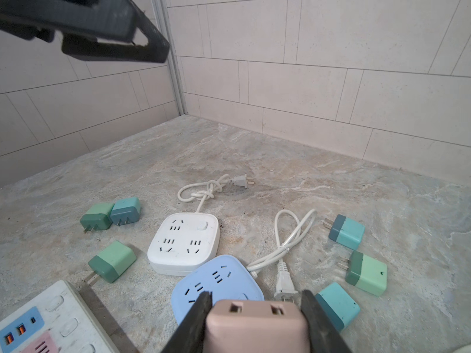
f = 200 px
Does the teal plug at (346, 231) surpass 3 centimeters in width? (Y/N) Y
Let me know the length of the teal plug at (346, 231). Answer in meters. 0.070 meters end to end.
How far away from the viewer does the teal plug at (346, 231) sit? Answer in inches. 12.6 inches, roughly.
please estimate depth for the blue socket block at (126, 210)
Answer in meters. Maybe 0.366 meters.
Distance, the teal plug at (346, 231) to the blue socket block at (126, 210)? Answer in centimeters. Straight line: 38.7 centimeters.
